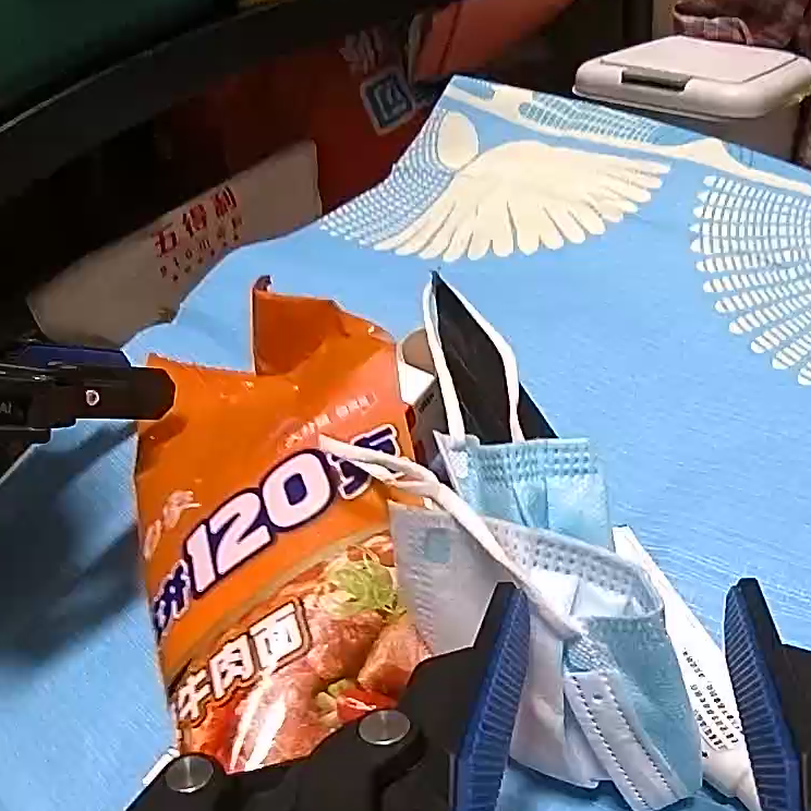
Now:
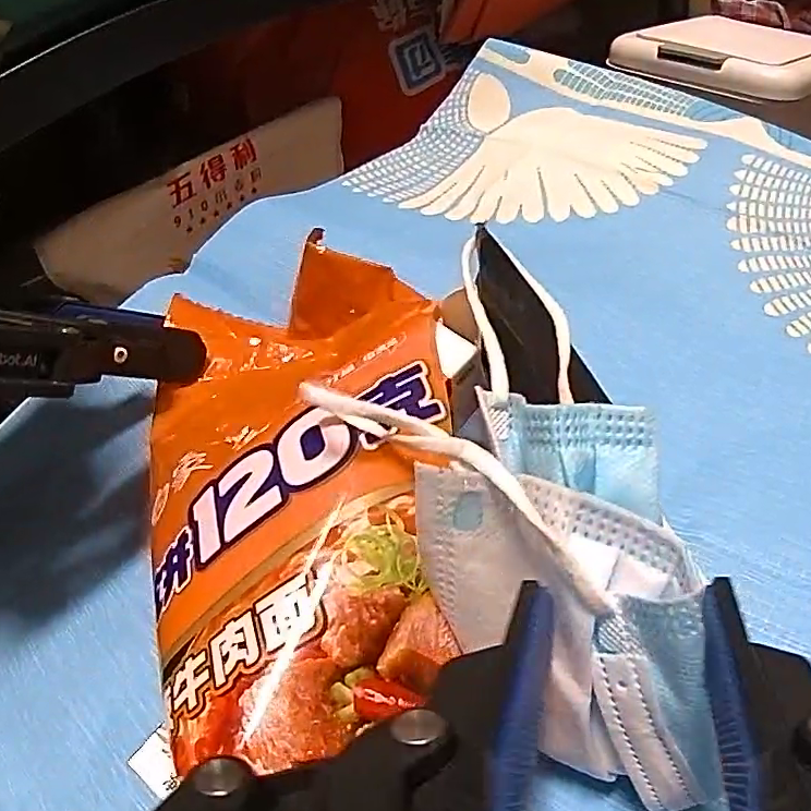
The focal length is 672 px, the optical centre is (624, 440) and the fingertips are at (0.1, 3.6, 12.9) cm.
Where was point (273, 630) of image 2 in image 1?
[265, 651]
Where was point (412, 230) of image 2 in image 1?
[387, 270]
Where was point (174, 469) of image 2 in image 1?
[164, 507]
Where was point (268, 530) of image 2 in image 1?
[258, 564]
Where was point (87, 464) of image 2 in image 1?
[84, 508]
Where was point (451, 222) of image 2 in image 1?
[425, 261]
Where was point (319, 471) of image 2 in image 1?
[304, 515]
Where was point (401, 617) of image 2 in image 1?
[380, 636]
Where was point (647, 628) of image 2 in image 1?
[616, 644]
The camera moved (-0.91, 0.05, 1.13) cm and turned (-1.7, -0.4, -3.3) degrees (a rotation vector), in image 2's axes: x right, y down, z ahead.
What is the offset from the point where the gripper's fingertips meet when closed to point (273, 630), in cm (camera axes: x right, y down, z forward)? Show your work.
Match in image 1: (265, 651)
Lens distortion: too large to triangulate
Depth by eye ~ 12.1 cm
Right of the camera ~ -7.3 cm
Down from the camera ~ 3.9 cm
Offset = (right, down, depth) - fingertips = (-7.3, 3.9, 12.1) - (0.1, 3.6, 12.9) = (-7.4, 0.3, -0.8) cm
Would closing now pinch that exact spot? no
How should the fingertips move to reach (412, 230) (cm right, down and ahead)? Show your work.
Match in image 1: (387, 270)
Lens distortion: too large to triangulate
Depth by eye ~ 32.1 cm
Right of the camera ~ -10.9 cm
Down from the camera ~ -10.8 cm
Offset = (right, down, depth) - fingertips = (-10.9, -10.8, 32.1) - (0.1, 3.6, 12.9) = (-11.0, -14.4, 19.2) cm
Would closing now pinch that exact spot? no
